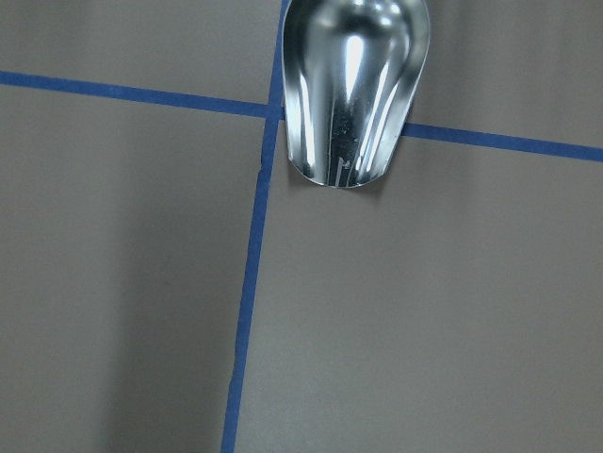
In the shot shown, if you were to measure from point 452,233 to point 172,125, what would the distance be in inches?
8.88

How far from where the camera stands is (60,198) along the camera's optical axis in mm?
331

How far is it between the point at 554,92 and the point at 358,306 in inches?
8.54

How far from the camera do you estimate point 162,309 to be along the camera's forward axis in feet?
1.082

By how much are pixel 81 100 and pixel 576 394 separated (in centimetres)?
43.4

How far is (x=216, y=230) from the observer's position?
1.080ft

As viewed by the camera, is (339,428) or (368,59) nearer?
(368,59)

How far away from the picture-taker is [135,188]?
33.0cm

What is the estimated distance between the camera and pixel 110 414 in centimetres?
33.1

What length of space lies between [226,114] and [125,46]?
92 mm

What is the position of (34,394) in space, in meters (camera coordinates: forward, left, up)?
(0.331, 0.205, -0.130)

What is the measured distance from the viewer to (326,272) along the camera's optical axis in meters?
0.328

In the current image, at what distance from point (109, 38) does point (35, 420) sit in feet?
0.973

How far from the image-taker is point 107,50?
0.330 m

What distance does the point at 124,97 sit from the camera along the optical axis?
1.082 ft

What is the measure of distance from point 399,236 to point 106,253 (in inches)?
8.73

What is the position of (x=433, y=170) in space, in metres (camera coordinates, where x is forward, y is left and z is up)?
(0.326, -0.098, 0.041)

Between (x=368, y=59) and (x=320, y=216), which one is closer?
(x=368, y=59)

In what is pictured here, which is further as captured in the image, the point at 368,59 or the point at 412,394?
the point at 412,394

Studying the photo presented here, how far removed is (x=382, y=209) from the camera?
0.327m

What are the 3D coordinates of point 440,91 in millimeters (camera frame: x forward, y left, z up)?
(326, -103, 100)
